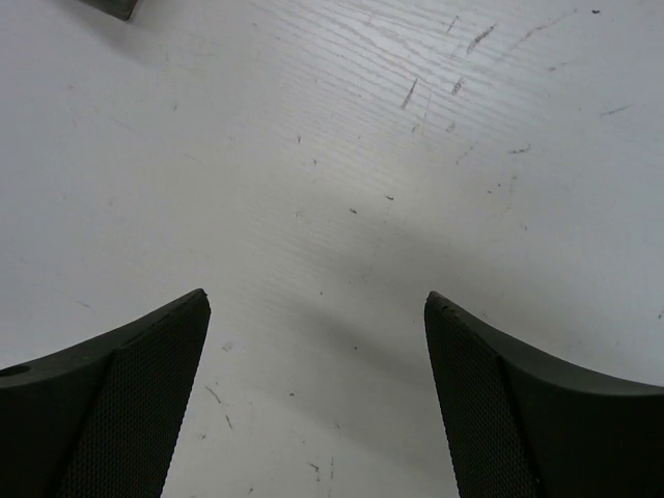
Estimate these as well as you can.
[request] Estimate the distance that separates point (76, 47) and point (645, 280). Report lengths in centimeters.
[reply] Around 36 cm
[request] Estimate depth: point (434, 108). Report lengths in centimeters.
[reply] Around 21 cm
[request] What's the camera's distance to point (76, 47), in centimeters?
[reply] Around 26 cm
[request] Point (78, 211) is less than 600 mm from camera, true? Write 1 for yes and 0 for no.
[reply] 1
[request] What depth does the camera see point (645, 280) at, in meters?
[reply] Around 0.21 m
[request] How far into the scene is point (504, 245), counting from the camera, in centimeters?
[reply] Around 22 cm
